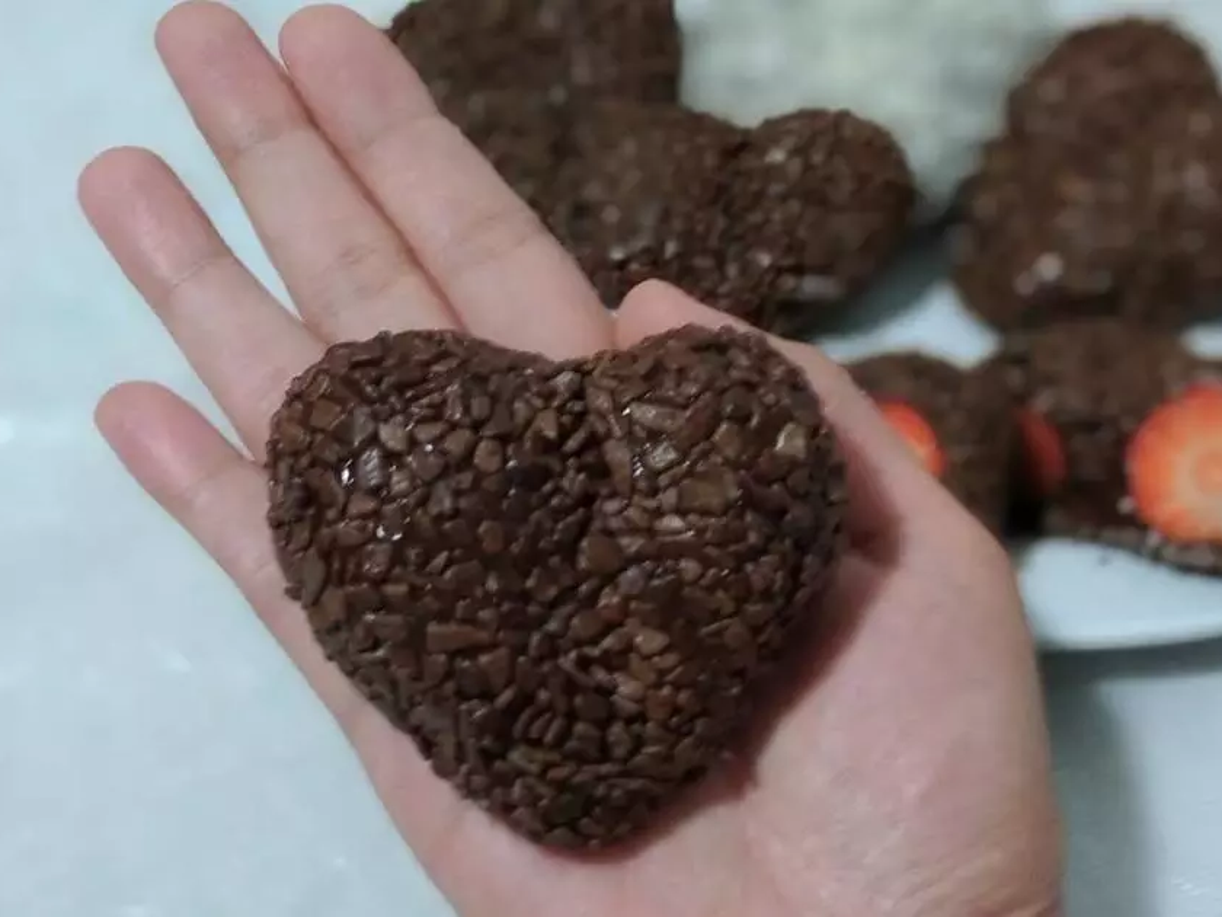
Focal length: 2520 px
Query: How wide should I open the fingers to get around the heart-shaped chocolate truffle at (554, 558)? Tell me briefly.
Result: 72 mm
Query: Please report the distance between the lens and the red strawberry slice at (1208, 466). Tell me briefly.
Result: Around 419 mm.
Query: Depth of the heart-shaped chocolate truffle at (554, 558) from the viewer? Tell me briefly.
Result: 329 mm.
